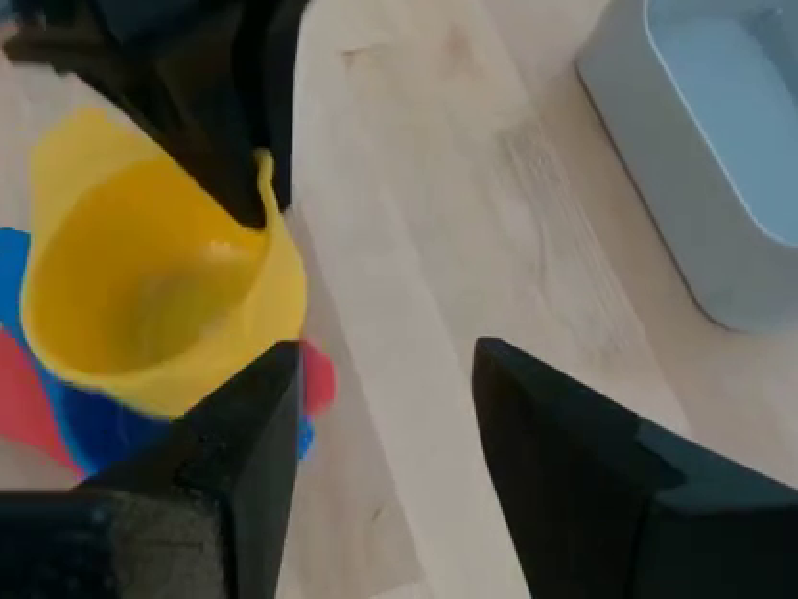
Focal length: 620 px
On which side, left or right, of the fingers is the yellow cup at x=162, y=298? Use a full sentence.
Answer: For alignment with the yellow cup at x=162, y=298, the direction of travel is left.
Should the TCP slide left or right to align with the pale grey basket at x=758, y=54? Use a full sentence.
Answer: To grasp the pale grey basket at x=758, y=54, the jaws have to slide right.
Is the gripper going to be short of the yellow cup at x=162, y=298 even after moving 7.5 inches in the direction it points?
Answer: No.
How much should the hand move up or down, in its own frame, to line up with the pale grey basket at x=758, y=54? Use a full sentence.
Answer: The up/down offset of the pale grey basket at x=758, y=54 from the tool axis, in the gripper frame, is 4.1 centimeters up.
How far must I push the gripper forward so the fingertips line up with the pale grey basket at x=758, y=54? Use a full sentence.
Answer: The forward offset of the pale grey basket at x=758, y=54 from the gripper's fingertips along the gripper's axis is 29.2 centimeters.
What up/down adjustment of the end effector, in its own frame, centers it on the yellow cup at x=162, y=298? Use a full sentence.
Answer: The TCP, moving up or down in the gripper's own frame to center on the yellow cup at x=162, y=298, needs to go 2.9 centimeters down.
